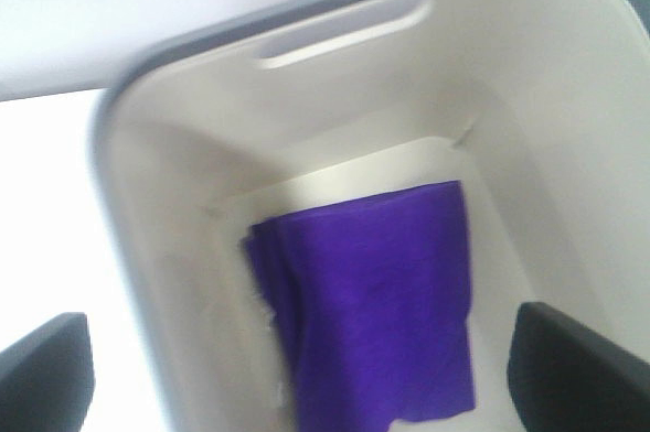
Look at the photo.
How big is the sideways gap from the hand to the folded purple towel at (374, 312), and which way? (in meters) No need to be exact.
Around 0.06 meters right.
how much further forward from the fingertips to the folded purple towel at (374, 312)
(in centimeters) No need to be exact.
Roughly 23 centimeters.
